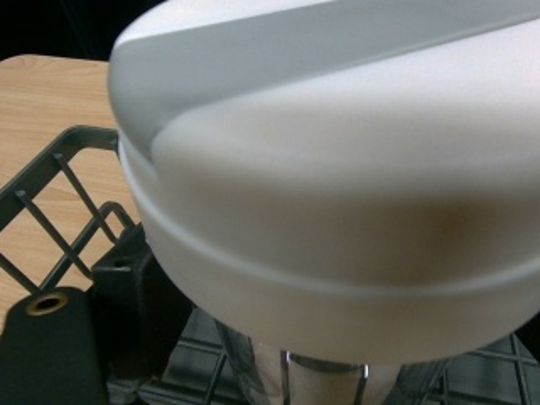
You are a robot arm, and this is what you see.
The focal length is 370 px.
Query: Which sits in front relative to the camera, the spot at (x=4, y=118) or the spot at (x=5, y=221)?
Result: the spot at (x=5, y=221)
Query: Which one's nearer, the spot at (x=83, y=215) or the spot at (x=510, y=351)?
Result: the spot at (x=510, y=351)
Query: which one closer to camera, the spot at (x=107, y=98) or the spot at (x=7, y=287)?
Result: the spot at (x=7, y=287)
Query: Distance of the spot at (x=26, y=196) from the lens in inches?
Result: 5.2 inches
